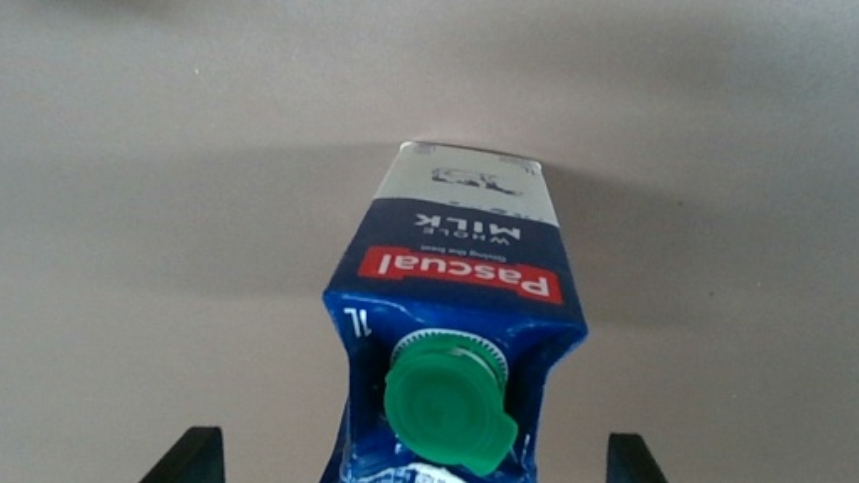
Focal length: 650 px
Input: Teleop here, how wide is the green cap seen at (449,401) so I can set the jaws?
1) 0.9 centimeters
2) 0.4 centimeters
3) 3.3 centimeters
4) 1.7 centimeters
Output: 3
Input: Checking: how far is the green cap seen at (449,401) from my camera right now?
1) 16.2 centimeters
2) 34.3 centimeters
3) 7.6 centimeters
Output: 1
